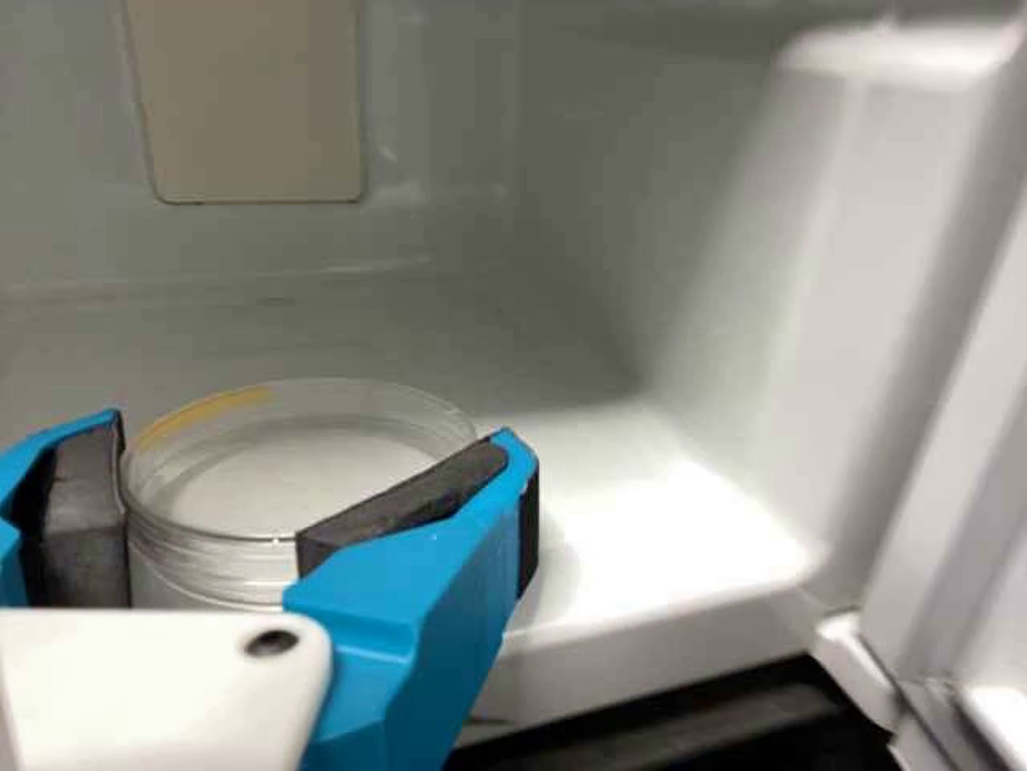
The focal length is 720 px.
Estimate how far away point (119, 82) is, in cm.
34.9
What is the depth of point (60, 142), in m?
0.35
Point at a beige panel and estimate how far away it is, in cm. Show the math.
Position in the image: (251, 98)
Edge pixels: (138, 103), (361, 99)
Span in the image = √((361 - 138)² + (103 - 99)²) = 223 px
Physical span ≈ 11.0 cm
Distance = focal length · physical span / span in the image = 720 · 11.0 / 223 = 35.5 cm
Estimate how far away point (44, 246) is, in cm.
36.4
